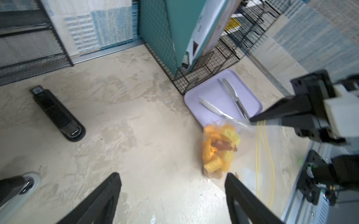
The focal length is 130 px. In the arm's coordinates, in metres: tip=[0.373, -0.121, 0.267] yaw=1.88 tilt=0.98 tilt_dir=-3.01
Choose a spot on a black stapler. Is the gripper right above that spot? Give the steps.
Black stapler: at (58, 114)
Spot straight below the gripper: (149, 180)
Offset right in the picture ≈ -0.215 m
Offset up in the picture ≈ 0.122 m
Picture right, in the arm's axes = (cos(yaw), sin(yaw)) = (cos(1.88), sin(1.88)) = (-0.304, 0.953)
Picture up, in the arm's axes = (-sin(yaw), cos(yaw)) = (-0.953, -0.304)
Move = offset right · picture right + offset up · picture up = -0.215 · (-0.304, 0.953) + 0.122 · (-0.953, -0.304) = (-0.051, -0.242) m
New position = tip + move = (0.373, -0.121) + (-0.051, -0.242) = (0.322, -0.363) m
Distance to move = √((-0.051)² + (-0.242)²) = 0.247 m
Lined up (within 0.02 m)? 0.247 ≥ 0.02, so no
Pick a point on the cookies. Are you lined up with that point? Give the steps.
Cookies: at (218, 149)
Spot straight below the gripper: (149, 180)
Offset right in the picture ≈ 0.161 m
Offset up in the picture ≈ 0.065 m
Picture right, in the arm's axes = (cos(yaw), sin(yaw)) = (cos(1.88), sin(1.88)) = (-0.304, 0.953)
Picture up, in the arm's axes = (-sin(yaw), cos(yaw)) = (-0.953, -0.304)
Move = offset right · picture right + offset up · picture up = 0.161 · (-0.304, 0.953) + 0.065 · (-0.953, -0.304) = (-0.111, 0.134) m
New position = tip + move = (0.373, -0.121) + (-0.111, 0.134) = (0.262, 0.013) m
Distance to move = √((-0.111)² + 0.134²) = 0.174 m
Lined up (within 0.02 m)? 0.174 ≥ 0.02, so no
